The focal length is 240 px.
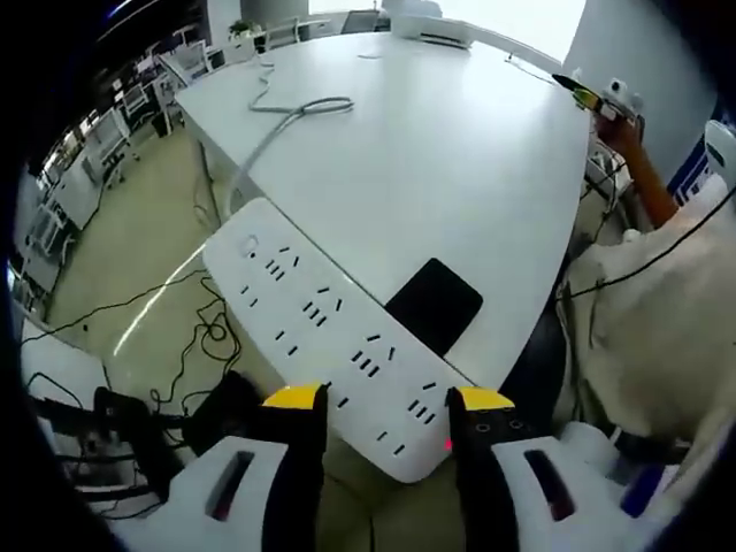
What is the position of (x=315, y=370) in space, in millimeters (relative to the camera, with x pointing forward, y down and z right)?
(125, 53, -39)

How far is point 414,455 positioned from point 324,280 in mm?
119

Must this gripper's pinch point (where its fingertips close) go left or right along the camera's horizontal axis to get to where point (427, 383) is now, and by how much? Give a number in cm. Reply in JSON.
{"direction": "right", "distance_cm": 2.6}

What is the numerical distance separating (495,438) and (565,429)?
0.366 meters

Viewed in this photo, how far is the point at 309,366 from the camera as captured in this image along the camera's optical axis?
0.414ft

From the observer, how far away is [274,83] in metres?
0.341

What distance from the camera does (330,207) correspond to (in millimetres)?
189

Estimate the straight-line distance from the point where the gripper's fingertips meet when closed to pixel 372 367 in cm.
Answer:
0.5

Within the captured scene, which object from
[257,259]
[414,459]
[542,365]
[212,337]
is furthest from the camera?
[212,337]

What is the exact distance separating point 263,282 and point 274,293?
12 millimetres

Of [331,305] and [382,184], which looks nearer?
[331,305]

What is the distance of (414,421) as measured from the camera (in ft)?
0.379

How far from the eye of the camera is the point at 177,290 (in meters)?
0.886

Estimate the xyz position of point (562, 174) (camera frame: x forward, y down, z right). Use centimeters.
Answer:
(25.9, -14.9, 26.1)

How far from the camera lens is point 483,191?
213 millimetres

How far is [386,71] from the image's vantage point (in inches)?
14.82

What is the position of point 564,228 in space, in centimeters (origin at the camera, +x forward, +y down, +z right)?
(20.7, -5.2, 19.6)

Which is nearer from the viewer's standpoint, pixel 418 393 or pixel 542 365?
pixel 418 393

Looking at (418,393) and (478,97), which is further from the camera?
(478,97)

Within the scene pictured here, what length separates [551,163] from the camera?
26.6cm

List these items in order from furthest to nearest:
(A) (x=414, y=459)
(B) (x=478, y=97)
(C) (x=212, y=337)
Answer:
(C) (x=212, y=337) → (B) (x=478, y=97) → (A) (x=414, y=459)

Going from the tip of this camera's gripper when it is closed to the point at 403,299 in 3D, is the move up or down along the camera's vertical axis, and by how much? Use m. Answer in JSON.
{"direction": "up", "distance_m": 0.035}

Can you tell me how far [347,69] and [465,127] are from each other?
32.6 centimetres

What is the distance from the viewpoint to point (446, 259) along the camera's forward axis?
0.575 feet

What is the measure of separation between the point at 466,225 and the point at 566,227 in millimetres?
135

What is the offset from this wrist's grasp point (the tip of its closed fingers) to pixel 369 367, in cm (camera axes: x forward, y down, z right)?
(0.3, 0.0, -0.6)

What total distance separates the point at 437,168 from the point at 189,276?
1.256 m
